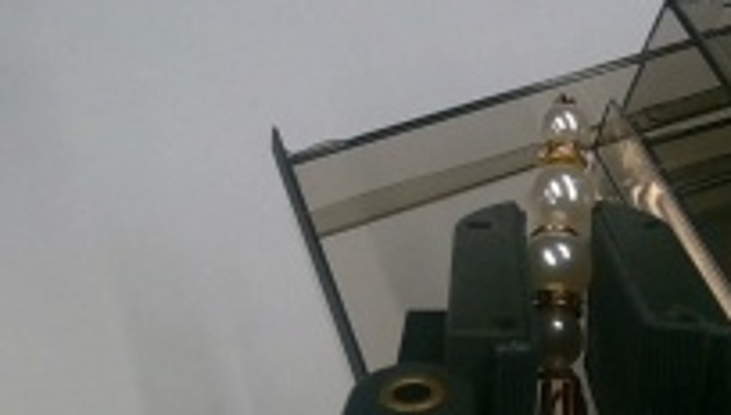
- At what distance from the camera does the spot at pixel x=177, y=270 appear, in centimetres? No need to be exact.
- approximately 23cm
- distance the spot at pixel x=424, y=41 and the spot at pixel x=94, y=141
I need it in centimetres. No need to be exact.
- approximately 11cm
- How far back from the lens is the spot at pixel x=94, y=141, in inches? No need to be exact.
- approximately 10in
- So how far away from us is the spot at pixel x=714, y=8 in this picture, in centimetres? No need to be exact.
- approximately 14cm
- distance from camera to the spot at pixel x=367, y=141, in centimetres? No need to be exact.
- approximately 14cm
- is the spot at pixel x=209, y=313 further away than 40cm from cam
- no
